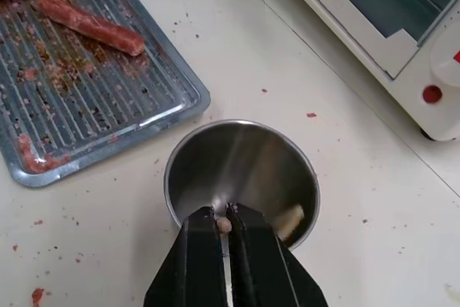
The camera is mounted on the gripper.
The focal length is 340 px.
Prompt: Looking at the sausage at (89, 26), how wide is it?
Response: About 1.6 cm

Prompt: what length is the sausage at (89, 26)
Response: About 9.5 cm

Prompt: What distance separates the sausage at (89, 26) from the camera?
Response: About 26.5 cm

